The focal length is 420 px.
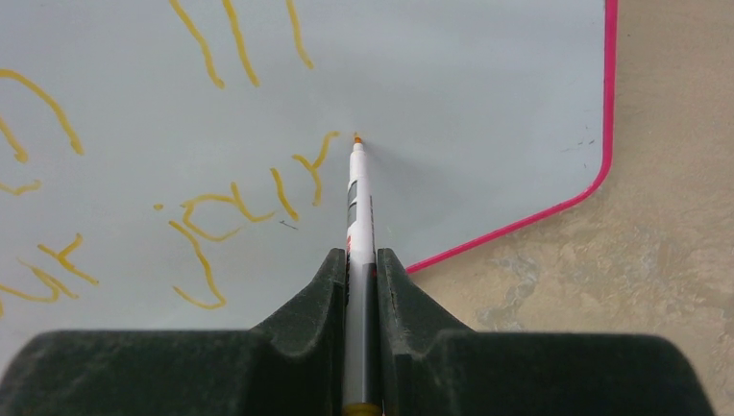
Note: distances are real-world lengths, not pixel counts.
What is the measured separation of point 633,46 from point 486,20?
19.4cm

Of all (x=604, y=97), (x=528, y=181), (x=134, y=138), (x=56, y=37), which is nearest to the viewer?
(x=56, y=37)

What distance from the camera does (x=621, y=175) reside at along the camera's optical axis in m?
0.279

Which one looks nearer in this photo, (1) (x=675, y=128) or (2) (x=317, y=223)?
(2) (x=317, y=223)

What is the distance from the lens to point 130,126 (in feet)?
0.550

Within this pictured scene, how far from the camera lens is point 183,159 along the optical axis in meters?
0.180

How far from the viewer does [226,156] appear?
0.184 metres

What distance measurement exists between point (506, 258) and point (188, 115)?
209mm

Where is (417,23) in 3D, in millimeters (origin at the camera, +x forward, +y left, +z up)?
(170, -20, 75)

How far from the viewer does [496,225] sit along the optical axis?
0.799 ft

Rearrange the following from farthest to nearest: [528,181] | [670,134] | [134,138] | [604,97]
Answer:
[670,134] → [528,181] → [604,97] → [134,138]

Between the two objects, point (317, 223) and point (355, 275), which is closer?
point (355, 275)

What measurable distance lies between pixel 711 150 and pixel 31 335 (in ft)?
1.393

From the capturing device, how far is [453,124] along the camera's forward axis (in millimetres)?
198

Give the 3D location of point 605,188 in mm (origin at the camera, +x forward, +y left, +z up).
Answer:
(278, -160, 13)

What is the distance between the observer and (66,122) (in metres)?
0.162

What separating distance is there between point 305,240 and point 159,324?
9.6 cm

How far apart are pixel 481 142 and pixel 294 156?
9.2cm

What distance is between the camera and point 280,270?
0.227 metres

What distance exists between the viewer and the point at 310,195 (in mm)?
205

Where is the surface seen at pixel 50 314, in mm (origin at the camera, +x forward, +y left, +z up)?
(212, 163, -55)

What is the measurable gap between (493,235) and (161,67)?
0.192 metres

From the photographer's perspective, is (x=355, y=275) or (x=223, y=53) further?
(x=223, y=53)
